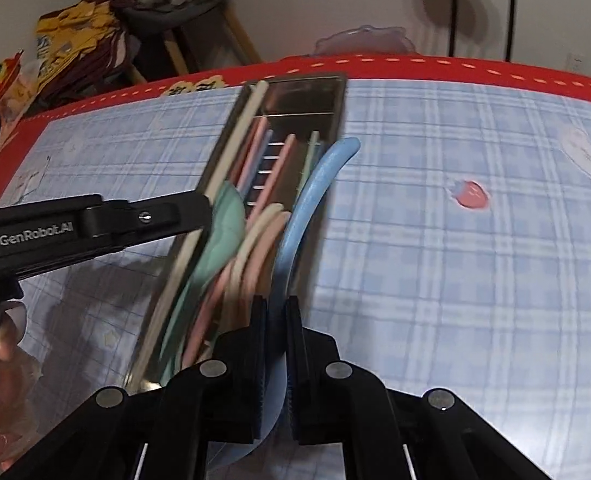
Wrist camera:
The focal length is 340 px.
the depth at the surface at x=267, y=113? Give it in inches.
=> 12.1 inches
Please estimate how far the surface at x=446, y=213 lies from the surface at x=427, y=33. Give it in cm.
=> 98.7 centimetres
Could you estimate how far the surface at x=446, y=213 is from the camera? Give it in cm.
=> 21.8 centimetres
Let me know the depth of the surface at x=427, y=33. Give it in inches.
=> 34.7 inches
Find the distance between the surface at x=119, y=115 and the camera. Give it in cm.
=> 40.0 centimetres
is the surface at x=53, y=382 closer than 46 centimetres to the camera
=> yes
